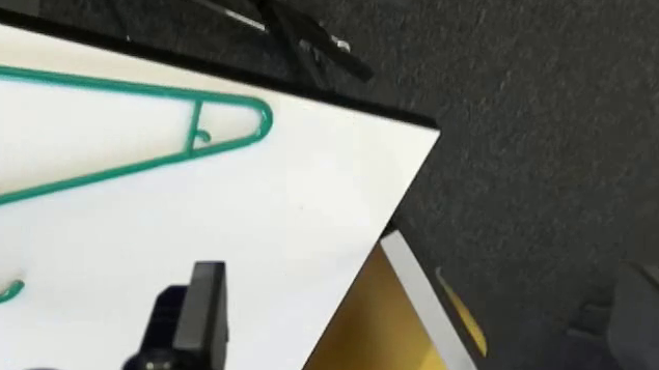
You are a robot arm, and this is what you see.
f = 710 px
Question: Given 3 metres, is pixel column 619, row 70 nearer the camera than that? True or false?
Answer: true

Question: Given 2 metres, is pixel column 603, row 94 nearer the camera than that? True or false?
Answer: true

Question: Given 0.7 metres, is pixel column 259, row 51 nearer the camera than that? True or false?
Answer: false

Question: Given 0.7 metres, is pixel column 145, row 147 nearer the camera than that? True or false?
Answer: true

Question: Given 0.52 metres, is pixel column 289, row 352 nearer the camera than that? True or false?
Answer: false

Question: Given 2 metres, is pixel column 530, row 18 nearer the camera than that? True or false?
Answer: true

